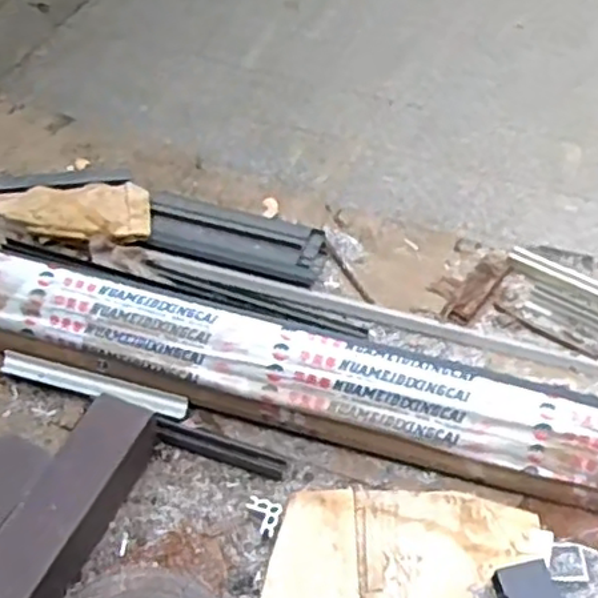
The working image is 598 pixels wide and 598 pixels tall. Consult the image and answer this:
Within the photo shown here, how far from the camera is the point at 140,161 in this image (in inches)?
58.59

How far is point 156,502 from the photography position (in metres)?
1.03

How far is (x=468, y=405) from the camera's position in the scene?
1.01 m

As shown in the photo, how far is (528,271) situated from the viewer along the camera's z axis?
1.29 m

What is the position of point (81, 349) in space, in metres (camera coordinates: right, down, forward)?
(-0.298, 0.070, 1.092)

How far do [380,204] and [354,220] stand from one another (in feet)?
3.88

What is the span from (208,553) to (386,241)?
0.61 meters

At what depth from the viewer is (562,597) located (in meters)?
0.91

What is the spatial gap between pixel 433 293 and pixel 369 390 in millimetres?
297

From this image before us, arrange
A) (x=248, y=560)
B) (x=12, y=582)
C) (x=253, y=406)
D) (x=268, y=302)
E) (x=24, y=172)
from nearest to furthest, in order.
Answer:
1. (x=12, y=582)
2. (x=248, y=560)
3. (x=253, y=406)
4. (x=268, y=302)
5. (x=24, y=172)

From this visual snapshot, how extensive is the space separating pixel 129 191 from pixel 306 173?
1.31 m

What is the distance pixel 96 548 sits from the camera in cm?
98.0

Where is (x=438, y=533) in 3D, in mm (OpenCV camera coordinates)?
(176, 295, 984)

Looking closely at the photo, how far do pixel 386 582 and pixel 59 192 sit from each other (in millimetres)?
861

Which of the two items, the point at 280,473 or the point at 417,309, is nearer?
the point at 280,473

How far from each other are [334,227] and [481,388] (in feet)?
1.51

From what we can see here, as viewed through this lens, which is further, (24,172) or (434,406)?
(24,172)

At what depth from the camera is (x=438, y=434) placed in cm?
101.1

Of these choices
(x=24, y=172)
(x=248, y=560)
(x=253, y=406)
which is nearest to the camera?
(x=248, y=560)

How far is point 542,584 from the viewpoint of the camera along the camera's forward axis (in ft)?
3.02

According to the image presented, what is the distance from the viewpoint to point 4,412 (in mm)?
1109

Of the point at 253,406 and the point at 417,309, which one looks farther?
the point at 417,309

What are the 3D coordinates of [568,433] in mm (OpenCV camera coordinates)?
(336, 168, 988)
